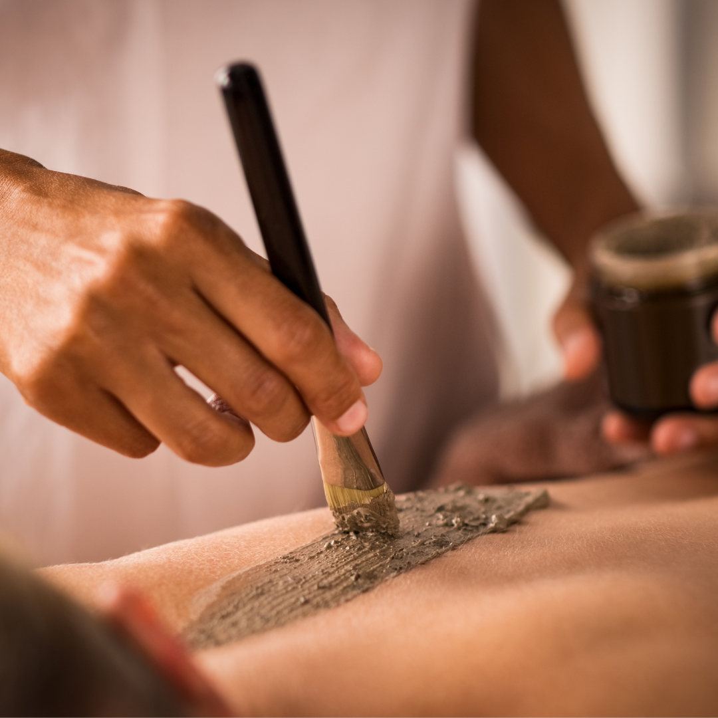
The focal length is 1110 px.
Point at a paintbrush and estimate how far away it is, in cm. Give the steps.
Position in the image: (298, 274)
Edge pixels: (234, 66), (370, 529)
Span in pixels = sqrt((370 - 234)^2 + (529 - 66)^2) = 483 px
True span: about 16.5 cm
Depth = focal length * true span / span in pixels = 1110 * 16.5 / 483 = 37.9 cm
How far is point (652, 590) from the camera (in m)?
0.334
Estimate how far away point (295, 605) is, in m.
0.364
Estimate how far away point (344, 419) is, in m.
0.395
